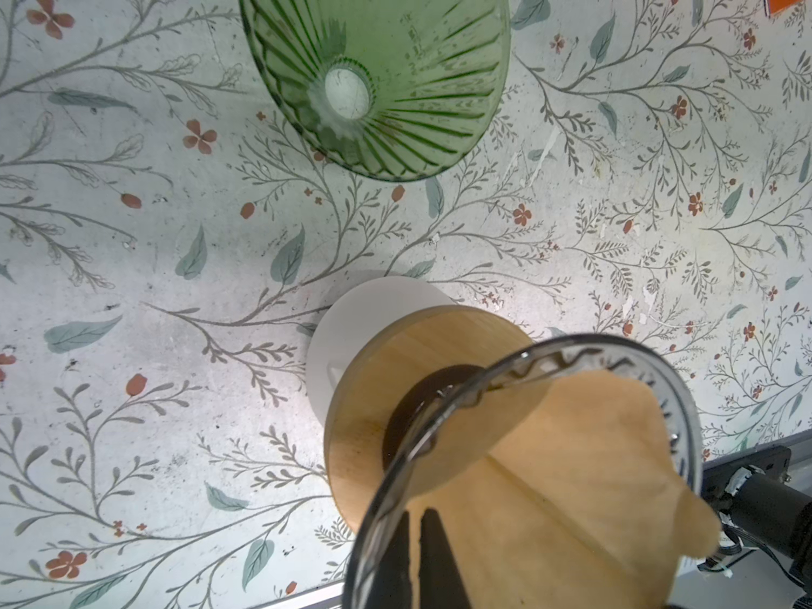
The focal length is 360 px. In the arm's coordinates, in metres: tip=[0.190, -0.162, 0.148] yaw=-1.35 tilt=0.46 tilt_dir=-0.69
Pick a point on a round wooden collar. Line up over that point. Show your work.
Round wooden collar: at (400, 358)
Where the gripper would land: (368, 452)
Error right in the picture ~ 0.012 m
Error up in the picture ~ 0.032 m
Picture right, in the arm's axes = (cos(yaw), sin(yaw)) = (cos(-1.35), sin(-1.35)) = (0.219, -0.976)
Picture up, in the arm's axes = (-sin(yaw), cos(yaw)) = (0.976, 0.219)
Move = error right * picture right + error up * picture up = 0.012 * (0.219, -0.976) + 0.032 * (0.976, 0.219) = (0.034, -0.005) m
Target = tip + move = (0.190, -0.162) + (0.034, -0.005) = (0.224, -0.167) m
Distance to move = sqrt(0.034**2 + (-0.005)**2) = 0.034 m
Lined up to begin with (within 0.02 m)? 0.034 >= 0.02, so no
